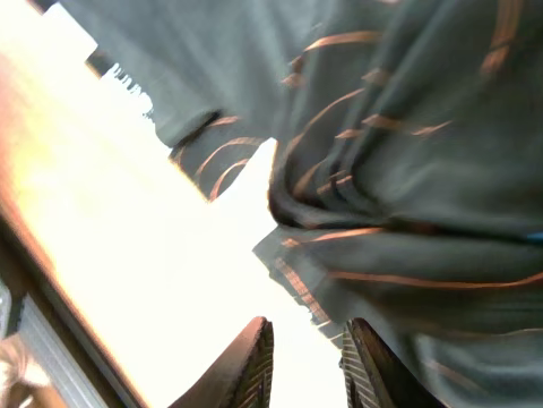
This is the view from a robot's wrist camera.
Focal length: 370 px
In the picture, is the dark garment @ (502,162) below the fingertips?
no
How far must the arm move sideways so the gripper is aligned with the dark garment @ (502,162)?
right by 0.044 meters
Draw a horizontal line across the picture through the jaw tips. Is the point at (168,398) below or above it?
below
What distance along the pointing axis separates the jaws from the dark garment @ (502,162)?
0.006 meters
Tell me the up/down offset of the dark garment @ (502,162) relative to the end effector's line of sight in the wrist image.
up by 0.045 meters
